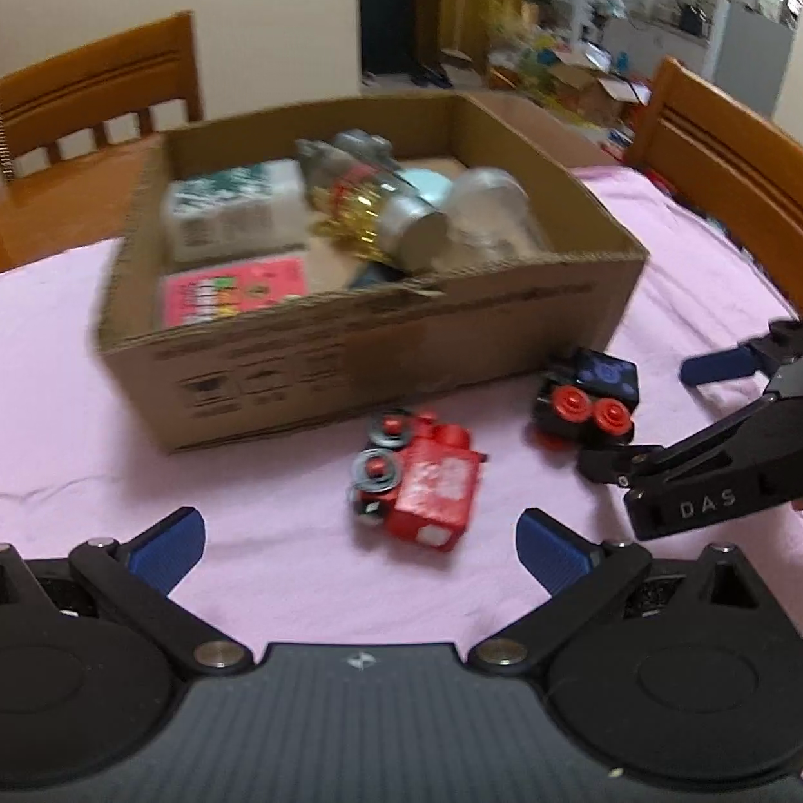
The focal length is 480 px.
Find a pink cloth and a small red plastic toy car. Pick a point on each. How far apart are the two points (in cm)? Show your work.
Pink cloth: pixel (13, 441), depth ≈ 22.5 cm
Small red plastic toy car: pixel (417, 475), depth ≈ 18.4 cm
Gap in the image plane ≈ 22.3 cm
Depth gap = 22.5 - 18.4 = 4.1 cm
Distance = √(gap in the image plane² + depth gap²) = √(22.3² + 4.1²) = 22.7 cm
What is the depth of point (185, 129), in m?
0.31
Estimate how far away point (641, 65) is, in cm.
302.8
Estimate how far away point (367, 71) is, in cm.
290.7
